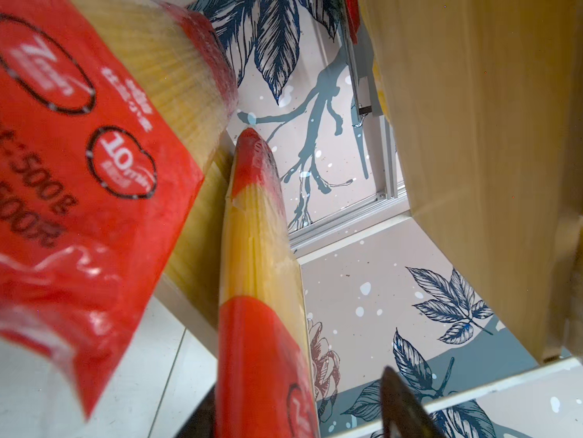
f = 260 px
Operator: How close are the fingertips to the red spaghetti pack at 258,344, distance-wise?
Robot: Around 23 millimeters.
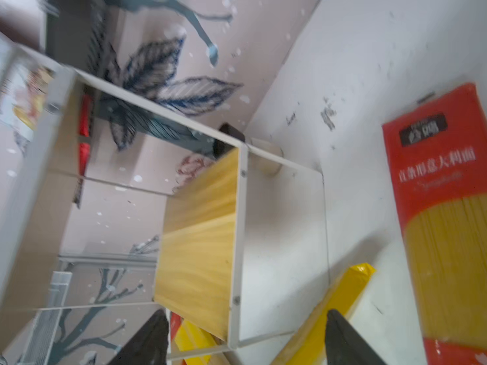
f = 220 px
Operator: How close are the fingertips to the red pack at 465,239, distance-wise?
Robot: Around 211 millimeters.
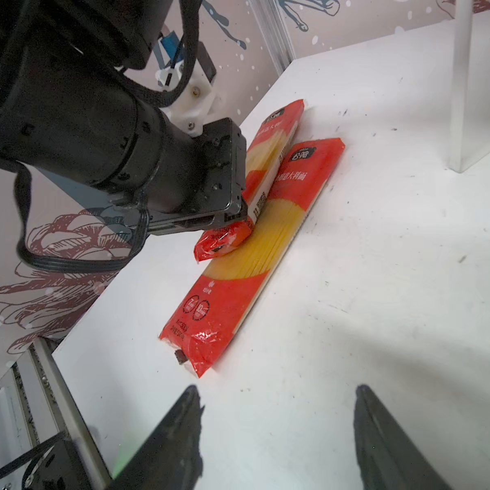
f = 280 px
Operator: How close are the fingertips to the shelf leg at 460,85, distance-wise?
Robot: Around 245 millimeters.
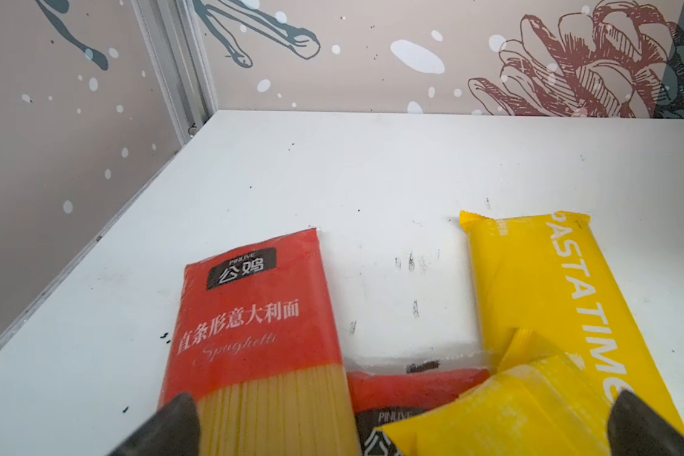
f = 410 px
Operator: How close are the fingertips to the top yellow bag at 502,450, distance-wise?
Robot: Around 67 millimeters.
